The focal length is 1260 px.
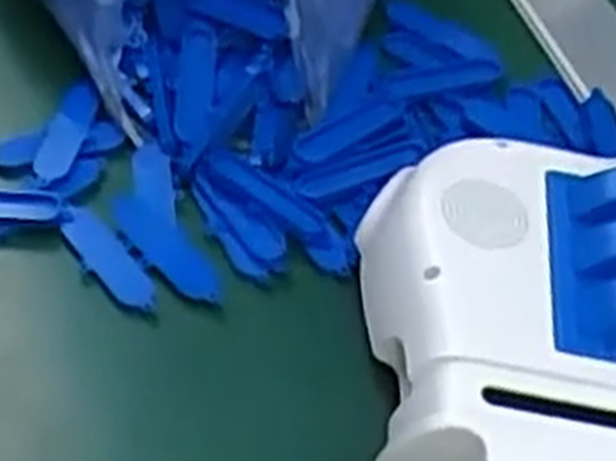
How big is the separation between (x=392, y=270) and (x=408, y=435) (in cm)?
6.4

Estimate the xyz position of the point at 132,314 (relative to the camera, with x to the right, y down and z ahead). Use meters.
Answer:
(-0.064, 0.031, 0.455)

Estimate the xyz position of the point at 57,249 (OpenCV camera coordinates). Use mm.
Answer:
(-96, 7, 474)

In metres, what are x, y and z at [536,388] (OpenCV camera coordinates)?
(0.069, 0.048, 0.387)

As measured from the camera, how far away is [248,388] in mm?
430

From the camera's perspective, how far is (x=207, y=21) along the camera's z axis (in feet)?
1.70

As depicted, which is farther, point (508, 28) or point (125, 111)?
point (508, 28)

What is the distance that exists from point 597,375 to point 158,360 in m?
0.15

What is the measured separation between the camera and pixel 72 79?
0.52 metres

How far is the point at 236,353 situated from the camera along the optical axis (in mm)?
442

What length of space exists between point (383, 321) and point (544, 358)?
0.178 ft

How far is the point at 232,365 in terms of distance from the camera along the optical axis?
0.44 metres

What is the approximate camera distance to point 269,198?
0.48 metres

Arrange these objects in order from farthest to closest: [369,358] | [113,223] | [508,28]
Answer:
1. [508,28]
2. [113,223]
3. [369,358]

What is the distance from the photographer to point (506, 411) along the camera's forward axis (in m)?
0.38

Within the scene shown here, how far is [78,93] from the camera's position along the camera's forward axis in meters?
0.51

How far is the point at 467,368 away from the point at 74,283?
158 millimetres

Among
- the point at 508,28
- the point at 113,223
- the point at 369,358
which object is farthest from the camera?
the point at 508,28

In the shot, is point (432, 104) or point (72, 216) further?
point (432, 104)

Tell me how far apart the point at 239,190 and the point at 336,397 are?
0.10 meters

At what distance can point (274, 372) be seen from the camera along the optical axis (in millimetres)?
434

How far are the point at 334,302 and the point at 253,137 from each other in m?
0.08
